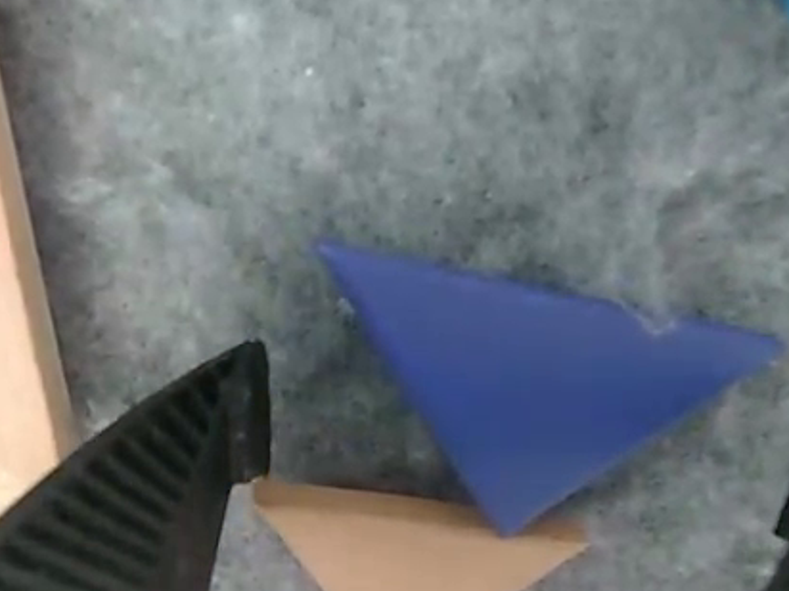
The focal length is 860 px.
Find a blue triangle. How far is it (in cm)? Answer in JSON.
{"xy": [539, 385], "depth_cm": 11.7}
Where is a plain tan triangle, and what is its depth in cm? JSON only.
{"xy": [412, 570], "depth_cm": 12.1}
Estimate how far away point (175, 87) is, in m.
0.117
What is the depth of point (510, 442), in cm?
11.8
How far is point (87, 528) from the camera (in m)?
0.086
